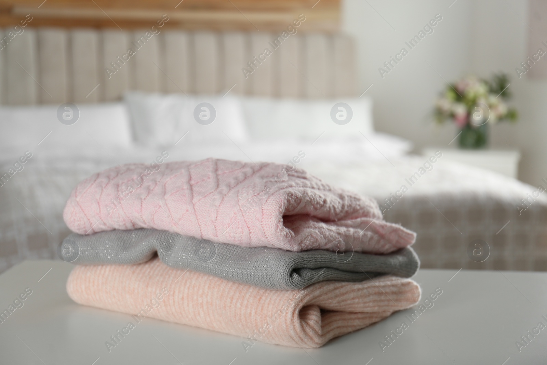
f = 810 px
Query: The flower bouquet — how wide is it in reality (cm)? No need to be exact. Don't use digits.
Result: Thirty-two centimetres.
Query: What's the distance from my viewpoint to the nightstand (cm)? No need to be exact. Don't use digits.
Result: Three hundred sixty-six centimetres.
